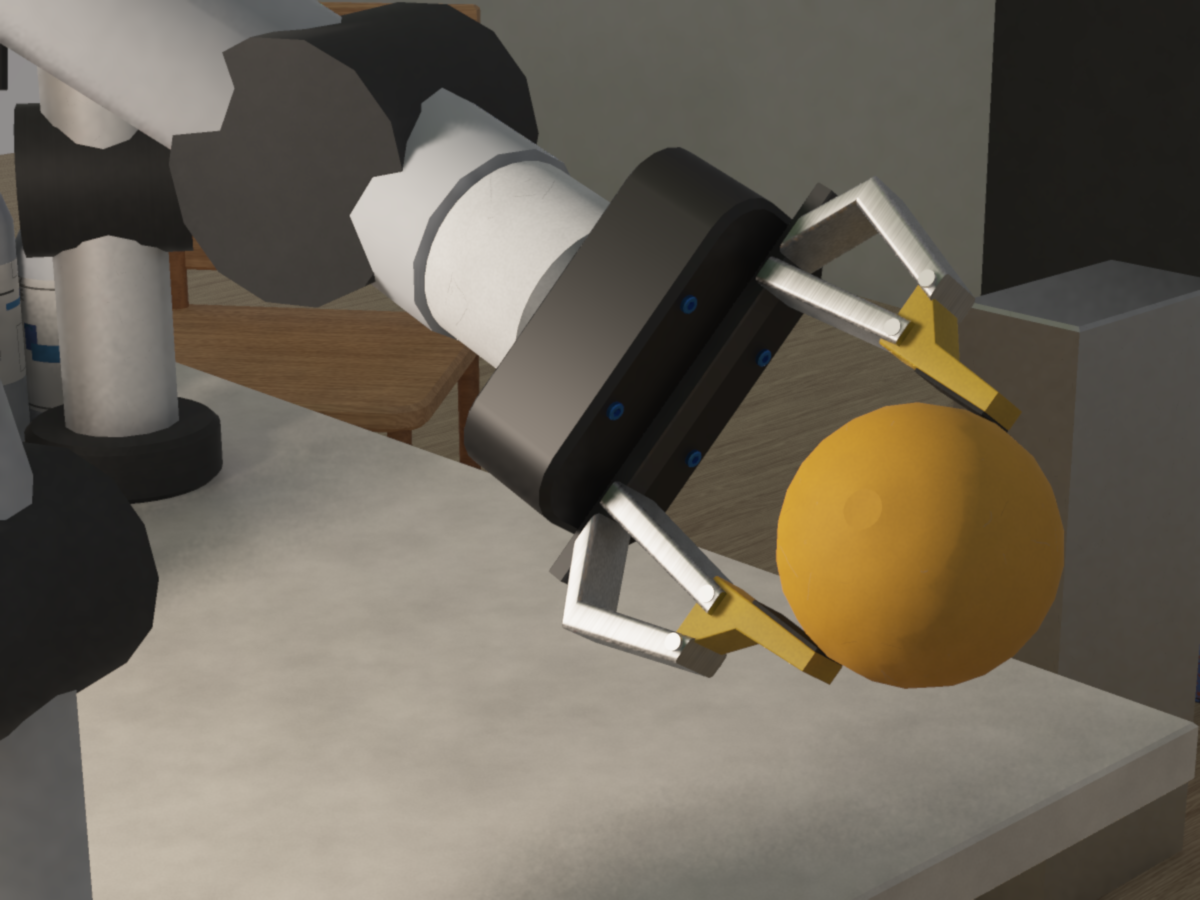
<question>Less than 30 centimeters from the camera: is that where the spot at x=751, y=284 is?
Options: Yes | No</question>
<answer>No</answer>
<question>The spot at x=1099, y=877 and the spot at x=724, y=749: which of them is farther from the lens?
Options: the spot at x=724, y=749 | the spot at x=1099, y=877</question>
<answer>the spot at x=1099, y=877</answer>
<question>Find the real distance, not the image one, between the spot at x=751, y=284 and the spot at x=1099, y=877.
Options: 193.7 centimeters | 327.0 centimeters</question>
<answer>193.7 centimeters</answer>
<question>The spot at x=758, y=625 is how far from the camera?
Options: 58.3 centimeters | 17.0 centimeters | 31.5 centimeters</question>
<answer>58.3 centimeters</answer>
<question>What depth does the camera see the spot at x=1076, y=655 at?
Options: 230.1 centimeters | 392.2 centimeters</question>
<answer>230.1 centimeters</answer>
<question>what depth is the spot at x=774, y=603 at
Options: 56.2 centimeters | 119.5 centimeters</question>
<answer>119.5 centimeters</answer>
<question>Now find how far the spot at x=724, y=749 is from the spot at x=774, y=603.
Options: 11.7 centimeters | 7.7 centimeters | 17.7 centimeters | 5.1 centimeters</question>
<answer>17.7 centimeters</answer>
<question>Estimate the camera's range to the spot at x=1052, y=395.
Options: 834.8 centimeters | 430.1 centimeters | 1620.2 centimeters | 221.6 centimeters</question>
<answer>221.6 centimeters</answer>
